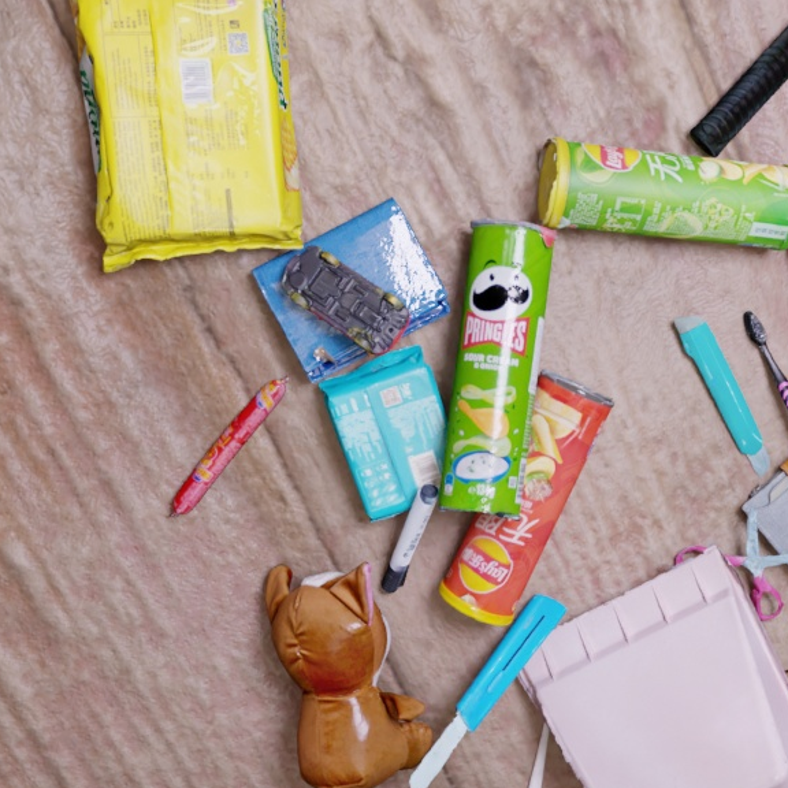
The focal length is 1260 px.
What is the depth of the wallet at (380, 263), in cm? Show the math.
Endpoints: (282, 331), (426, 253)
Real span ≈ 13.2 cm
Apparent span = √((426 - 282)² + (331 - 253)²) = 164 px
Distance = focal length × real span / apparent span = 1260 × 13.2 / 164 = 101.4 cm
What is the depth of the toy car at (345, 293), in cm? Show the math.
Endpoints: (290, 260), (401, 337)
Real span ≈ 10.6 cm
Apparent span = √((401 - 290)² + (337 - 260)²) = 135 px
Distance = focal length × real span / apparent span = 1260 × 10.6 / 135 = 98.9 cm
